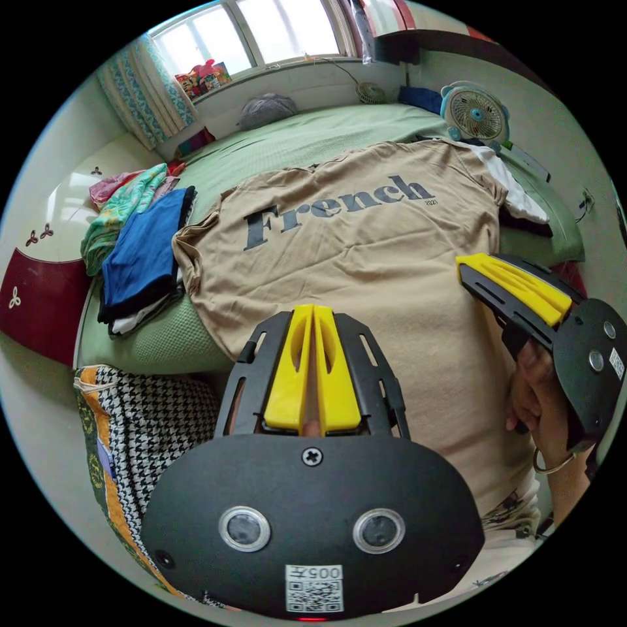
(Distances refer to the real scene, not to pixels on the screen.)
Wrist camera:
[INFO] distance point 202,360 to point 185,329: 63mm
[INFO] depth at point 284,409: 66mm
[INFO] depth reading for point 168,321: 284mm
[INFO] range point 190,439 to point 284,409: 623mm
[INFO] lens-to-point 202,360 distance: 292mm
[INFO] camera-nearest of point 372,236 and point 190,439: Point 372,236
